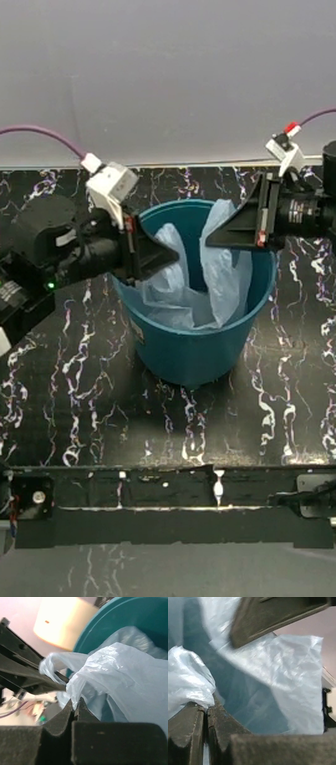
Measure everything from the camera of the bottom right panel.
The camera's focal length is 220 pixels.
Q1. When you look at this picture and think about how far things are from the camera, which would you say is nearer, pixel (239,612) or the trash bag at pixel (174,679)?
(A) the trash bag at pixel (174,679) (B) pixel (239,612)
A1. A

Q2. So how far away from us is pixel (175,680) in this picture?
(A) 5.4 centimetres (B) 11.5 centimetres
A2. B

Q3. So is pixel (295,683) further from the camera than 10 centimetres, would you say?
(A) Yes (B) No
A3. A

Q4. Would you say pixel (179,715) lies more than 22 centimetres from where the camera is?
(A) No (B) Yes
A4. A

Q5. I need to know: is pixel (301,677) over 40 centimetres from the camera?
(A) No (B) Yes
A5. A

Q6. If I'm looking through this camera, how far away is pixel (290,599)?
(A) 41.9 centimetres (B) 17.0 centimetres (C) 10.9 centimetres (D) 26.7 centimetres
A6. B

Q7. How far is pixel (326,684) from the trash bag at pixel (174,679)?
(A) 39.0 centimetres (B) 20.8 centimetres (C) 73.3 centimetres (D) 137.7 centimetres
A7. C

